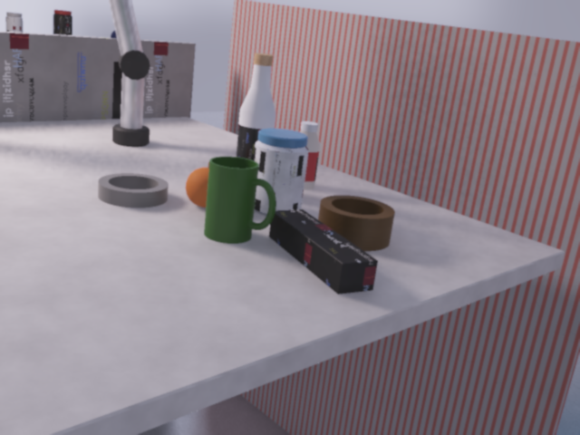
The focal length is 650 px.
Taking depth into account, what's the distance between the jar at (281, 168) and the box at (323, 251)? Answer in a sentence.
Answer: I'd say 23 centimetres.
What's the camera's distance to the box at (323, 251)? Answer in a sentence.
Answer: Its depth is about 78 centimetres.
Give me the range from the camera to the mug at (234, 200). Tell me briefly.
Answer: About 85 centimetres.
What's the length of the vector from the mug at (234, 200) to pixel (138, 113)? Answer in a sentence.
Answer: I'd say 56 centimetres.
Please tell me the depth of the jar at (281, 168) as seen from the camera. Tell me briefly.
Answer: Close to 97 centimetres.
Pixel (393, 63): less than 60 centimetres from camera? Reply YES or NO.
Answer: NO
